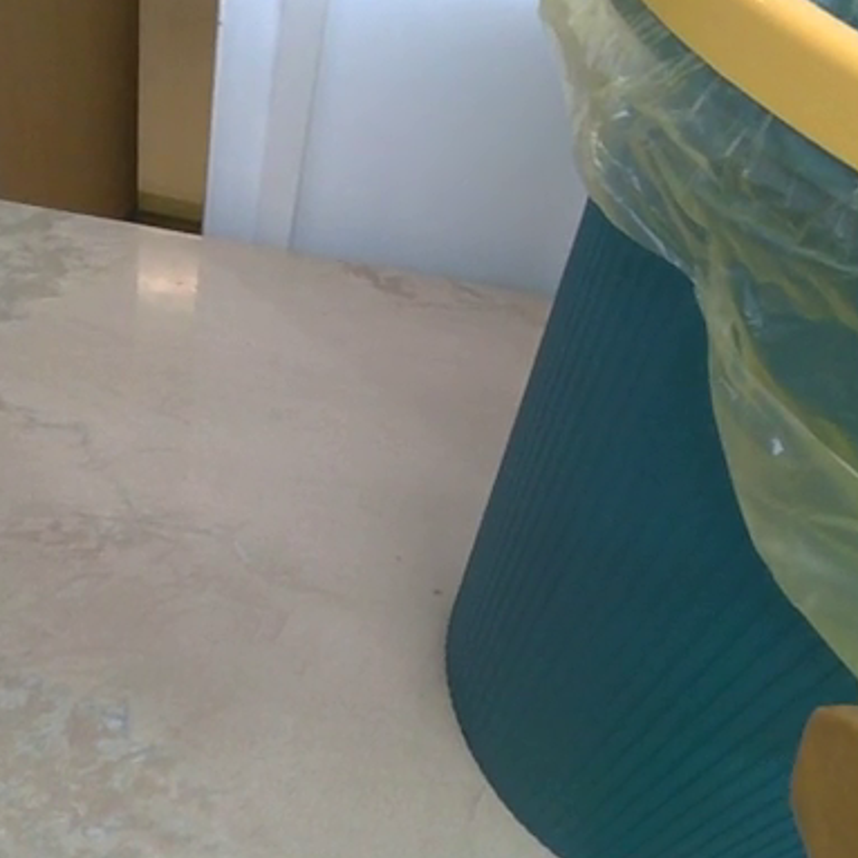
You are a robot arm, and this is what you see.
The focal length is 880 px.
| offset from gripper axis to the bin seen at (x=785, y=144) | 71 mm right / 52 mm up |
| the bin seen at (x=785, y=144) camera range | 142 mm |
